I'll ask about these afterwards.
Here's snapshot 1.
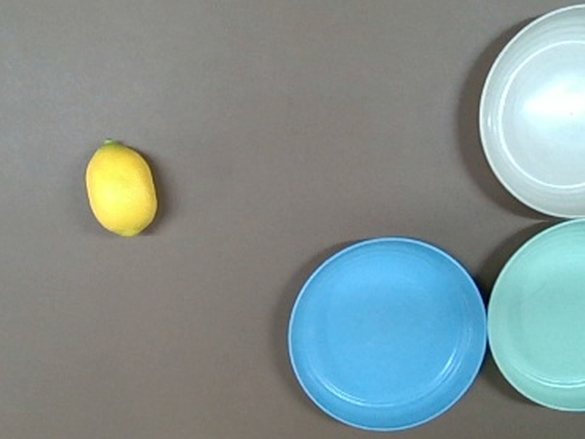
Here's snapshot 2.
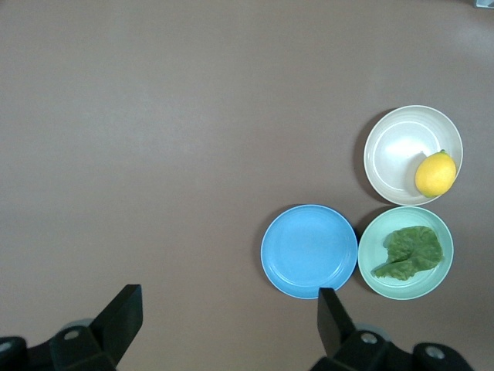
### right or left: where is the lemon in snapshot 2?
Right.

